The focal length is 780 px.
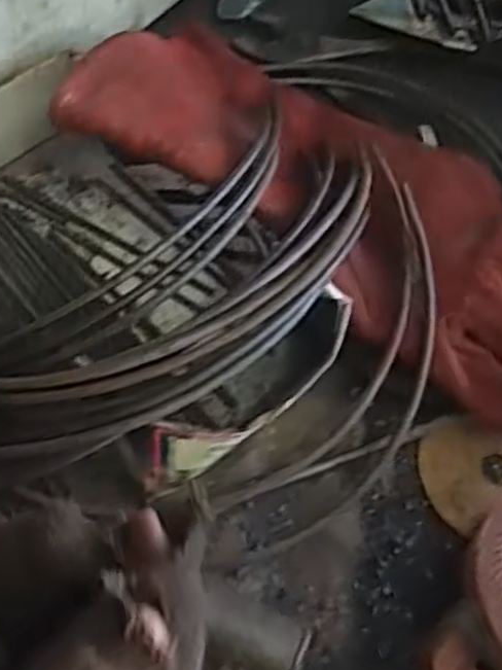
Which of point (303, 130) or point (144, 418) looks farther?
point (303, 130)

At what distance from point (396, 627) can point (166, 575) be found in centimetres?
13.6

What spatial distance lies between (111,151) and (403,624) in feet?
0.992

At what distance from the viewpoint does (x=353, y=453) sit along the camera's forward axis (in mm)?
400

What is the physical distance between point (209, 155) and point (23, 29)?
5.50 inches

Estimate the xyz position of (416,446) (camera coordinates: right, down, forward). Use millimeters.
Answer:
(83, 55, 403)

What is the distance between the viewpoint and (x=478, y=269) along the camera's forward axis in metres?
0.404

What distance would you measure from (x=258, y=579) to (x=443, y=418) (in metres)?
0.122

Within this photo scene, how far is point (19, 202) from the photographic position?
45.6 cm

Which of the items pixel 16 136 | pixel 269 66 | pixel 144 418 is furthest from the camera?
pixel 269 66

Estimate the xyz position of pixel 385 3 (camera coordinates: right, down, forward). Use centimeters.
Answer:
(9.9, -24.3, 54.9)

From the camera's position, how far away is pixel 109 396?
1.111ft

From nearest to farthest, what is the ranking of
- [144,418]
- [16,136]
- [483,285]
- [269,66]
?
1. [144,418]
2. [483,285]
3. [16,136]
4. [269,66]

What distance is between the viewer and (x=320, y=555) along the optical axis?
38.3cm

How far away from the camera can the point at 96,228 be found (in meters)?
0.452

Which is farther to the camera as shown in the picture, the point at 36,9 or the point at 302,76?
the point at 302,76

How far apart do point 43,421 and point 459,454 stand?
205 millimetres

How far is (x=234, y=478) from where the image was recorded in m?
0.401

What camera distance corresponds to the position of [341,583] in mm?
378

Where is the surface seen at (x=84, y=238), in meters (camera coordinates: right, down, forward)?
(-0.097, -0.057, 0.448)

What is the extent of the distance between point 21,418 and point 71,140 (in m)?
0.203

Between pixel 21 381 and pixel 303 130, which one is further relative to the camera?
pixel 303 130

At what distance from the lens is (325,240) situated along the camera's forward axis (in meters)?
0.363
